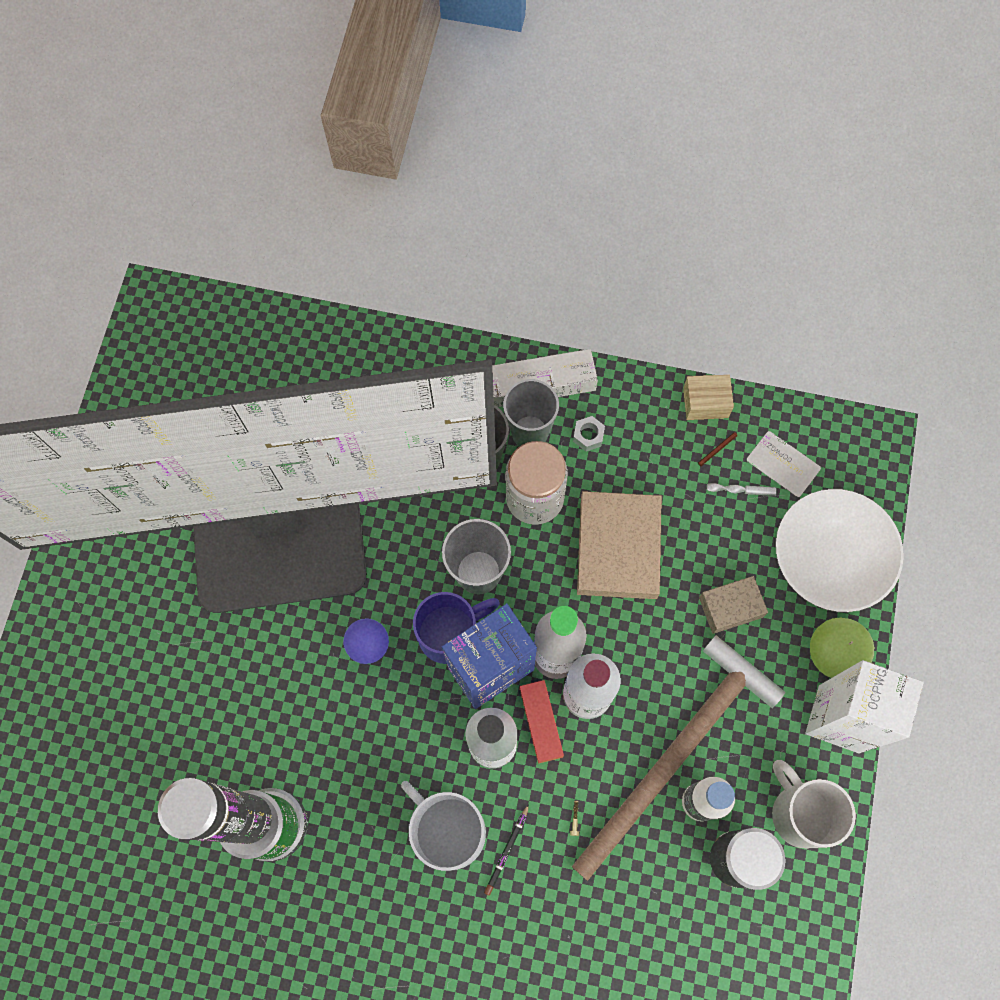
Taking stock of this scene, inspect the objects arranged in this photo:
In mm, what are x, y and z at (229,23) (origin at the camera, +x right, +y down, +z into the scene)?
(-647, -1139, 2805)

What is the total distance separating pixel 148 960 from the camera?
1.40 meters

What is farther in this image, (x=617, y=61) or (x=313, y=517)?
(x=617, y=61)

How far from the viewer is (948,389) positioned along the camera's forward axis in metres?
2.51

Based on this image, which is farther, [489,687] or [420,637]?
[420,637]

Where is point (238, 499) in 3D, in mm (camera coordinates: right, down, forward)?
(-301, -1, 1350)

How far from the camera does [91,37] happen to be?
2796mm

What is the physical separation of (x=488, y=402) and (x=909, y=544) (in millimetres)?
1512

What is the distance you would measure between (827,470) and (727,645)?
0.28m

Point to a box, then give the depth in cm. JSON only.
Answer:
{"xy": [490, 656], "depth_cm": 133.3}

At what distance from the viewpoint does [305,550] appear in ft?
5.04

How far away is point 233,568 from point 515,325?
119.9 centimetres

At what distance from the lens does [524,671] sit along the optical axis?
1.45 m

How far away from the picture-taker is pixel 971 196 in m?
2.65

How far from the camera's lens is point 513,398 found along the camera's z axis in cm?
152.5

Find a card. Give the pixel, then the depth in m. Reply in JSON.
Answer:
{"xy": [783, 464], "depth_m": 1.574}

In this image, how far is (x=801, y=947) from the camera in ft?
4.58

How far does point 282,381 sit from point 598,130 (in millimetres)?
1394

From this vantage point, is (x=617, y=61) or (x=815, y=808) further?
(x=617, y=61)
